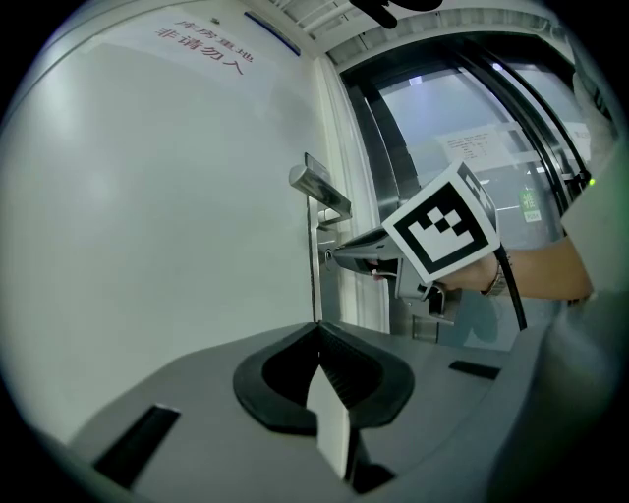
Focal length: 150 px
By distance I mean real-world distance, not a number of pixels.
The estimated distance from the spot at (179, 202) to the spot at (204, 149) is 66 mm.
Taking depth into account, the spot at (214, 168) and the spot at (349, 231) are 239 mm apart.
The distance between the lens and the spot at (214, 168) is 125 mm.
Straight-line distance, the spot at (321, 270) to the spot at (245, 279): 120 mm.
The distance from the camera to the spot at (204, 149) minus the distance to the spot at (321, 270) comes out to -114 mm.
